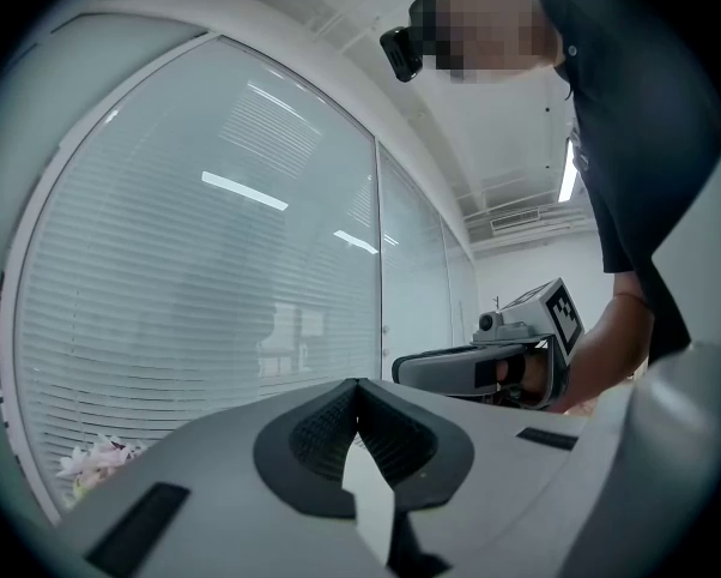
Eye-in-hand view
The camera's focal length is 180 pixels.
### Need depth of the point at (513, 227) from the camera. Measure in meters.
Depth: 2.55 m.

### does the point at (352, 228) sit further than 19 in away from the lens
yep

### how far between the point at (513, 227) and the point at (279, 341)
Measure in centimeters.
The distance is about 378 cm.

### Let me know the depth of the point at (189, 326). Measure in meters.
I'd say 0.29 m.

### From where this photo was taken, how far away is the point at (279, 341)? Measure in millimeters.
It's roughly 442 mm from the lens.

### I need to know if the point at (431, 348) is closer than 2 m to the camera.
yep

